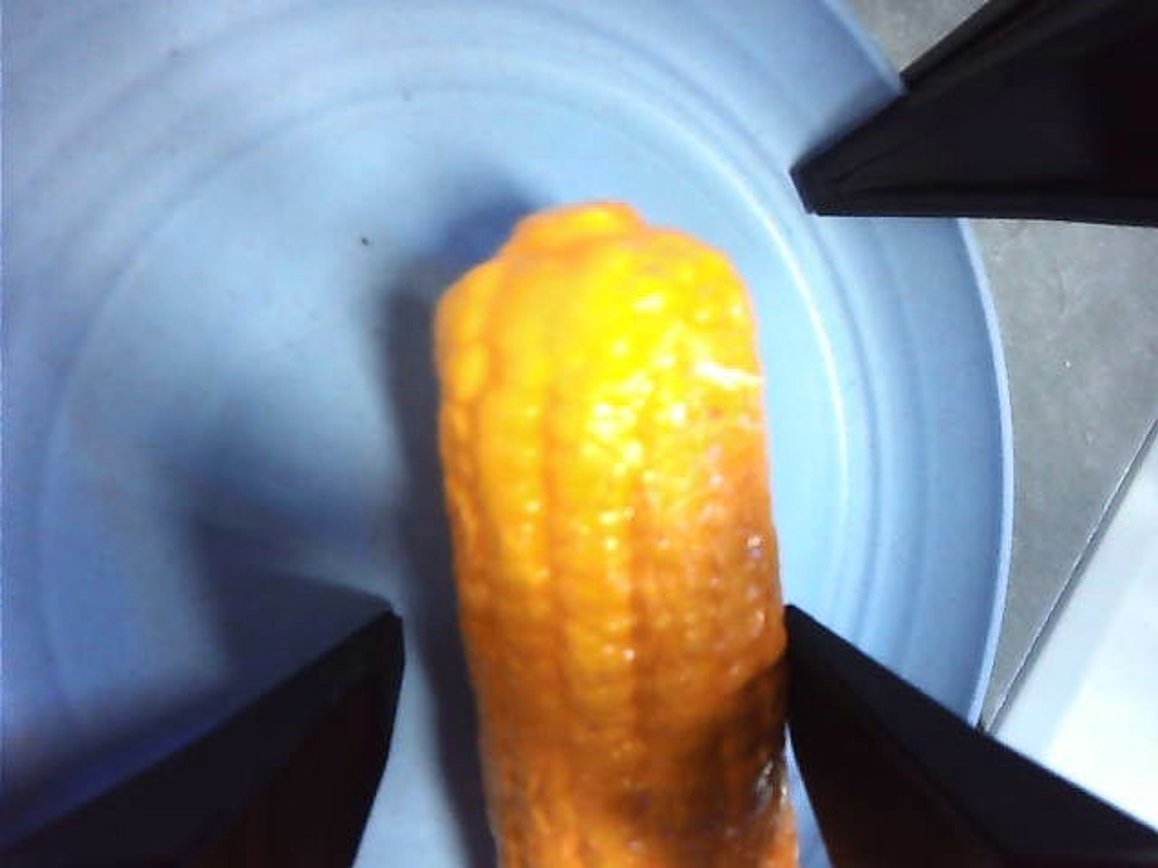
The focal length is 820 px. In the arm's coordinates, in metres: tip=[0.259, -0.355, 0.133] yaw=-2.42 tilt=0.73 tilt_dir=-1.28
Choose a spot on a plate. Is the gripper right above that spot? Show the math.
Plate: at (250, 188)
Going straight down, the gripper lands at: (599, 632)
Error right in the picture ≈ -0.055 m
Error up in the picture ≈ 0.067 m
Picture right, in the arm's axes = (cos(yaw), sin(yaw)) = (cos(-2.42), sin(-2.42)) = (-0.751, -0.661)
Picture up, in the arm's axes = (-sin(yaw), cos(yaw)) = (0.661, -0.751)
Move = error right · picture right + error up · picture up = -0.055 · (-0.751, -0.661) + 0.067 · (0.661, -0.751) = (0.086, -0.014) m
New position = tip + move = (0.259, -0.355) + (0.086, -0.014) = (0.345, -0.369) m
Distance to move = √(0.086² + (-0.014)²) = 0.087 m
Lined up (within 0.02 m)? 0.087 ≥ 0.02, so no
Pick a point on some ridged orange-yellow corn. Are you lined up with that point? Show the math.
Ridged orange-yellow corn: at (601, 425)
Going straight down, the gripper lands at: (599, 632)
Error right in the picture ≈ -0.011 m
Error up in the picture ≈ 0.022 m
Picture right, in the arm's axes = (cos(yaw), sin(yaw)) = (cos(-2.42), sin(-2.42)) = (-0.751, -0.661)
Picture up, in the arm's axes = (-sin(yaw), cos(yaw)) = (0.661, -0.751)
Move = error right · picture right + error up · picture up = -0.011 · (-0.751, -0.661) + 0.022 · (0.661, -0.751) = (0.023, -0.009) m
New position = tip + move = (0.259, -0.355) + (0.023, -0.009) = (0.282, -0.364) m
Distance to move = √(0.023² + (-0.009)²) = 0.025 m
Lined up (within 0.02 m)? 0.025 ≥ 0.02, so no
